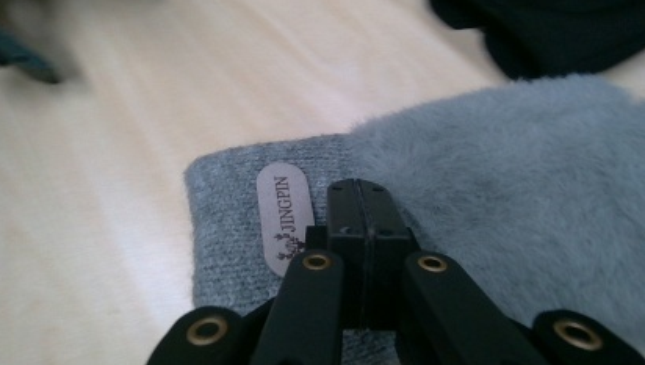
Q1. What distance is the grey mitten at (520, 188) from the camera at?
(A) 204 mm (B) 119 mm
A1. (B)

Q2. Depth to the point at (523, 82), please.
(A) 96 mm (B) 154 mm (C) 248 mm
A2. (B)

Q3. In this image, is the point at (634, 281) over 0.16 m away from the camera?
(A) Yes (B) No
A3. (B)

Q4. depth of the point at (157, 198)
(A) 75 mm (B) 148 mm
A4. (B)

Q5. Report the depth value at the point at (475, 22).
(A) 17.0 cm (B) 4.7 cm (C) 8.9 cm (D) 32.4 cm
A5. (A)

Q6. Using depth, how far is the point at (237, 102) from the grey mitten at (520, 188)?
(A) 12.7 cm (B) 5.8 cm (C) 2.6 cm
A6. (A)

